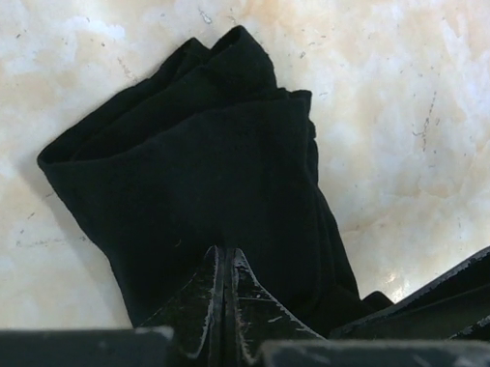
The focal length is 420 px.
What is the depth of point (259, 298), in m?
0.10
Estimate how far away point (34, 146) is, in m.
0.14
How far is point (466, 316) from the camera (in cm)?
14.7
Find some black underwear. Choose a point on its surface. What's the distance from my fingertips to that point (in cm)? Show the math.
Where the fingertips would meet: at (225, 259), depth ≈ 14.9 cm
Black underwear: at (215, 176), depth ≈ 15.7 cm
Forward = object depth - fingertip depth = 15.7 - 14.9 = 0.8 cm
Right of the fingertips ≈ -0.4 cm
Down from the fingertips ≈ -3.0 cm
Total distance = sqrt(forward^2 + right^2 + down^2) = sqrt(0.8^2 + (-0.4)^2 + (-3.0)^2) = 3.1 cm
